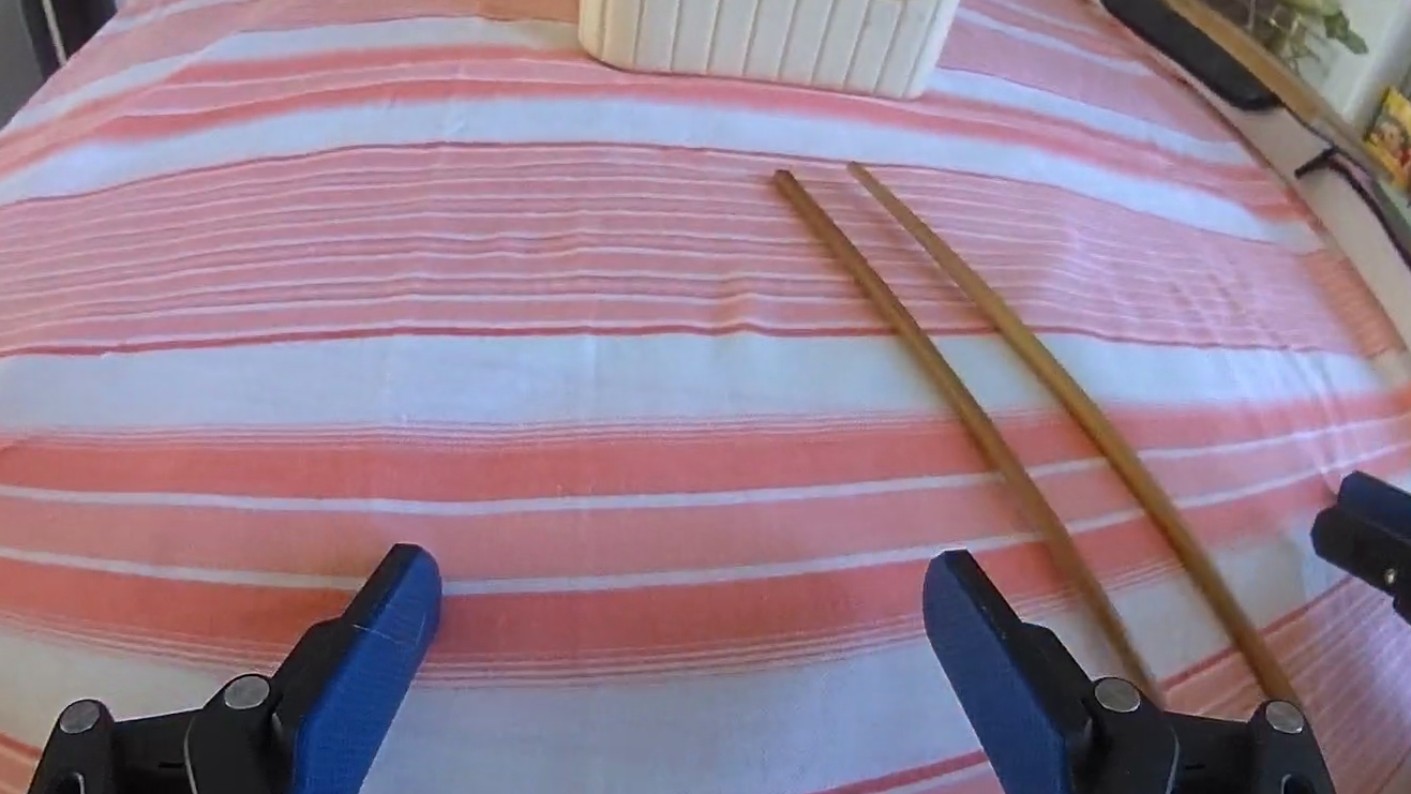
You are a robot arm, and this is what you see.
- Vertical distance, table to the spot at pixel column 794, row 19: 28 millimeters.
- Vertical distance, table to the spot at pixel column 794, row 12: 31 millimeters.
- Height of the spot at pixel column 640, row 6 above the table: 26 millimeters.
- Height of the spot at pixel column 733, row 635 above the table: 0 millimeters.
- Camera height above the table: 119 millimeters.
